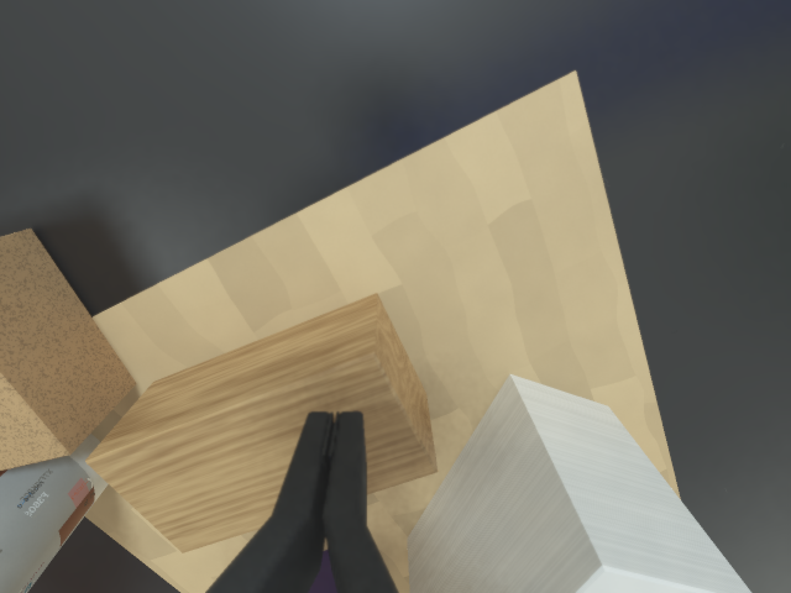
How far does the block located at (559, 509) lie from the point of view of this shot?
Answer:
13.1 cm.
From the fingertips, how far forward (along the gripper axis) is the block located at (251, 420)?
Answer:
2.0 cm.
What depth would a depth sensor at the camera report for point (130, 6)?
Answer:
12.6 cm.
